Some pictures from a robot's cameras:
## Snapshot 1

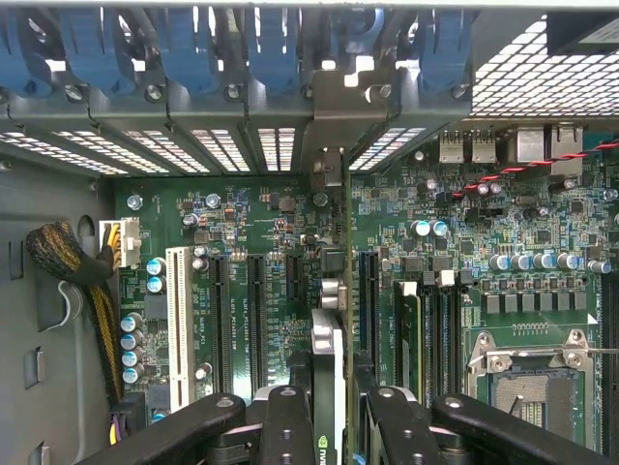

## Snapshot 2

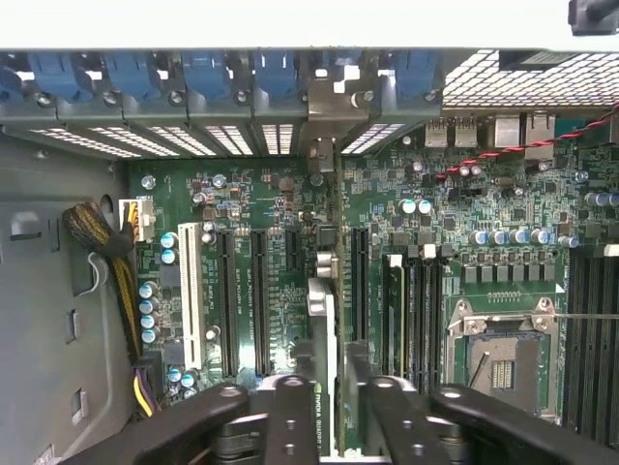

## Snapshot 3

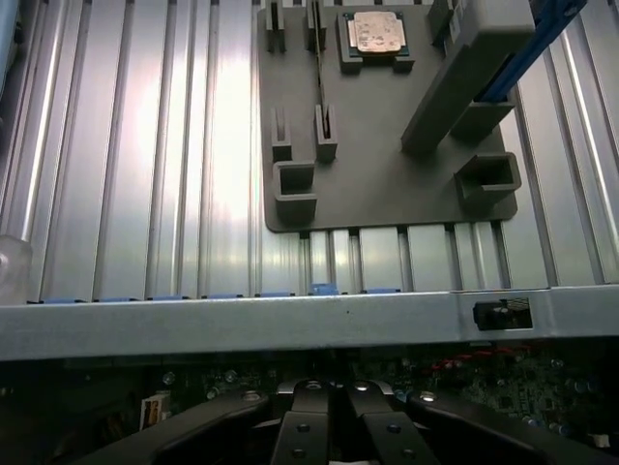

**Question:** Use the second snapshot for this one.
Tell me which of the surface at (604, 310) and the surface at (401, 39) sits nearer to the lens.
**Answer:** the surface at (401, 39)

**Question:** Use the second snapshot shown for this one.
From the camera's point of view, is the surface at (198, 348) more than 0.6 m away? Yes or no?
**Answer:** no

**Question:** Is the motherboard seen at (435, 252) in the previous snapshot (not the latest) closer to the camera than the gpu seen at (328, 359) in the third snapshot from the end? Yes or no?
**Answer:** no

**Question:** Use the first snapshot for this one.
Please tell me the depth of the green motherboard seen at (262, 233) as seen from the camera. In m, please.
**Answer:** 0.208 m

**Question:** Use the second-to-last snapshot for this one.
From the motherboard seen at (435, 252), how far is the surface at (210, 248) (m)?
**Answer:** 0.134 m

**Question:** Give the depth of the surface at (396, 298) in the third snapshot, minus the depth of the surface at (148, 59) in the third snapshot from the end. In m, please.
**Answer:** 0.030 m

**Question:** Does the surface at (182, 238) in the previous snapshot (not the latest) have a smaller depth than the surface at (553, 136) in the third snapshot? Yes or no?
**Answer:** yes

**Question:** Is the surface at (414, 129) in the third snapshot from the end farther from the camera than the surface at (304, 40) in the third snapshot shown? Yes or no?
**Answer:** no

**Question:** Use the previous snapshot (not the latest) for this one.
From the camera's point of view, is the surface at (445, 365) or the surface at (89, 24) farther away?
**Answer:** the surface at (445, 365)

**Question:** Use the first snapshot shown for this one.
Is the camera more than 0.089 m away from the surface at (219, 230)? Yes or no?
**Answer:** yes

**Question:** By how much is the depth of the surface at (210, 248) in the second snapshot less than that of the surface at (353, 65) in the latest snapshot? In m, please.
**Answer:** 0.105 m

